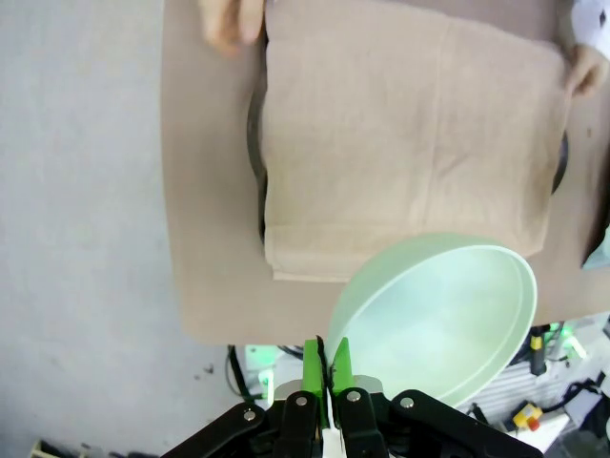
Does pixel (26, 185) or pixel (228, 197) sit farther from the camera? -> Pixel (26, 185)
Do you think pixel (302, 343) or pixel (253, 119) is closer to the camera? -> Pixel (253, 119)
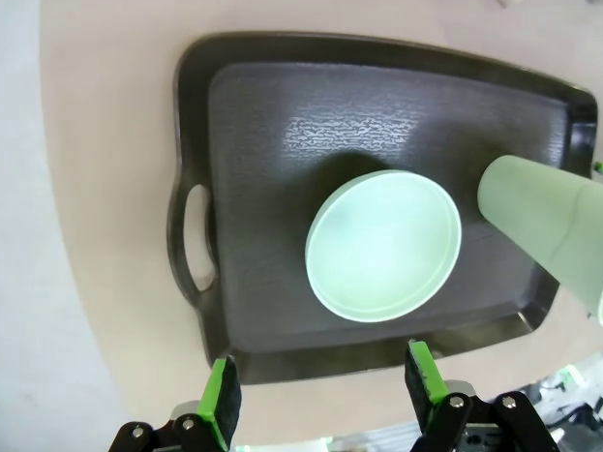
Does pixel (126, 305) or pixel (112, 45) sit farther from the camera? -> Pixel (126, 305)
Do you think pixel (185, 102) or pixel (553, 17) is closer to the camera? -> Pixel (185, 102)
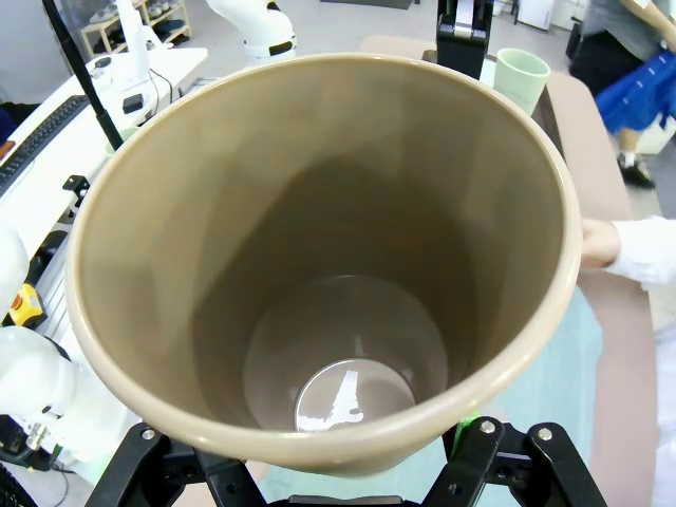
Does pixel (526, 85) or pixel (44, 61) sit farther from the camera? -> Pixel (44, 61)
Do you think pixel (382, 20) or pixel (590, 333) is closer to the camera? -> Pixel (590, 333)
